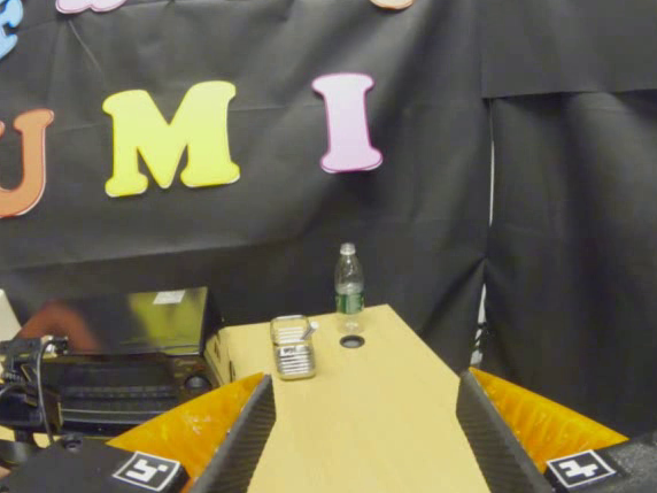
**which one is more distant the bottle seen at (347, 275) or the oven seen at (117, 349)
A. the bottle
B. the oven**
A. the bottle

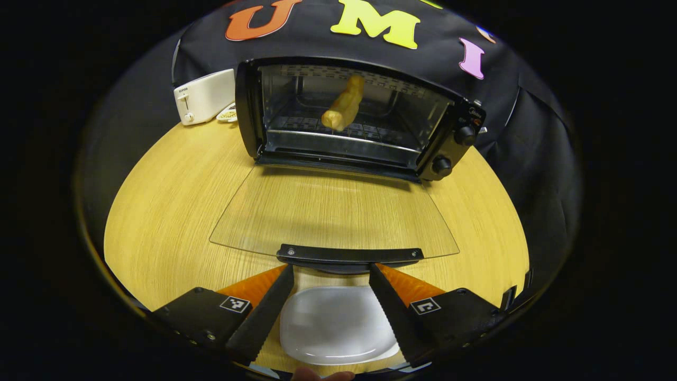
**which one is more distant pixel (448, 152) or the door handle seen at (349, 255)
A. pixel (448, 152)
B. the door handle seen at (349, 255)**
A. pixel (448, 152)

